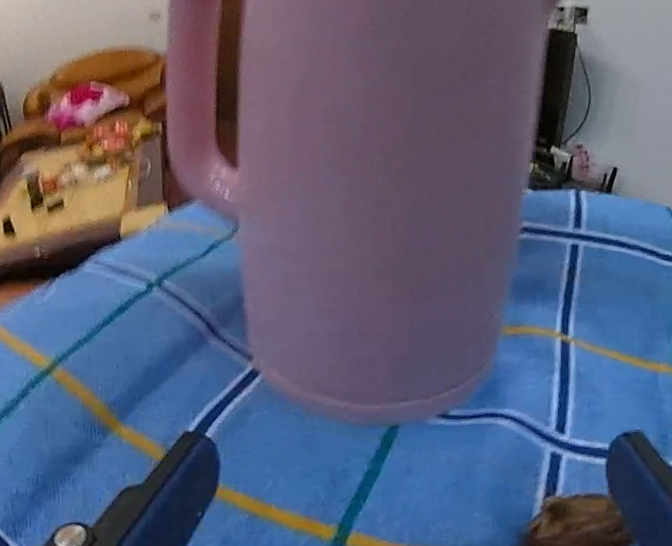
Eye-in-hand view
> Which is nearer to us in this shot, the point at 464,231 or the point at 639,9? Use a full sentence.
Weighing the point at 464,231 against the point at 639,9 for camera distance, the nearer is the point at 464,231.
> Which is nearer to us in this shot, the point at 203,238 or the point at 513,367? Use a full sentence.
Weighing the point at 203,238 against the point at 513,367 for camera distance, the nearer is the point at 513,367.
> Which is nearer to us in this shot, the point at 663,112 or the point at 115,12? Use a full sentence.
Weighing the point at 663,112 against the point at 115,12 for camera distance, the nearer is the point at 663,112.
